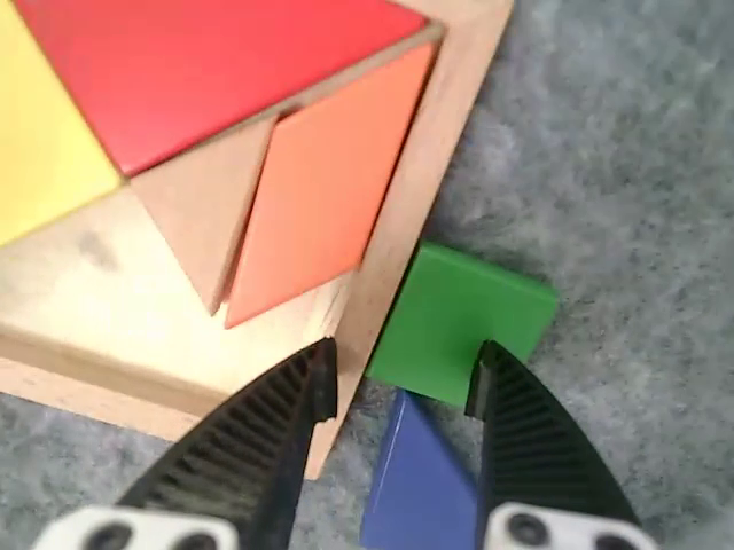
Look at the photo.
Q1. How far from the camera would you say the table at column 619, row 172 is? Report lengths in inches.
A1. 4.6 inches or so.

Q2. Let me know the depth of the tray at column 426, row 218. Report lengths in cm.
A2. Around 11.0 centimetres.

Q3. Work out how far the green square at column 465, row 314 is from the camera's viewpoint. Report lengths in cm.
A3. 11.8 centimetres, roughly.

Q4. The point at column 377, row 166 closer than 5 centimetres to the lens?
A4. No

